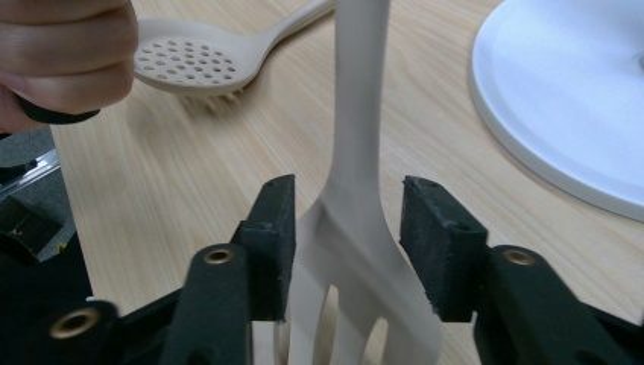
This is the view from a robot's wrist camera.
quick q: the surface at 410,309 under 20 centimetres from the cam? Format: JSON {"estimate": true}
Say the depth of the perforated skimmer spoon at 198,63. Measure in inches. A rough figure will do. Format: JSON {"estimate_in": 10}
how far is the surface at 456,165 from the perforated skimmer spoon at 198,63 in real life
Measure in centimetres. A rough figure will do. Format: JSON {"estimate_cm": 20}
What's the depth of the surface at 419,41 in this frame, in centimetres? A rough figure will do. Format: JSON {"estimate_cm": 26}
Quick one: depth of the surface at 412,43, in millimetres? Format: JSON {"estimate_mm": 257}
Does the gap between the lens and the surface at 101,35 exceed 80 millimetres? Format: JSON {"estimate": true}
